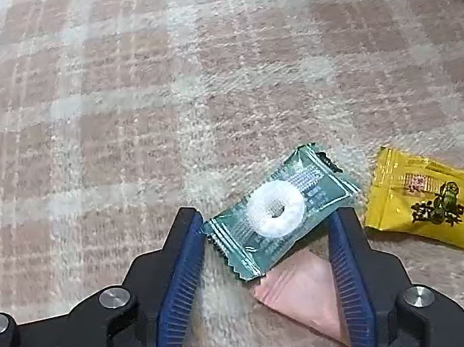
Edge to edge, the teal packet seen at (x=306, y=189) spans 0.020 m.
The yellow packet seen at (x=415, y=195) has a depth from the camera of 0.122 m.
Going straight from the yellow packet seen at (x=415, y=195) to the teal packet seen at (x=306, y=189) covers 0.034 m.
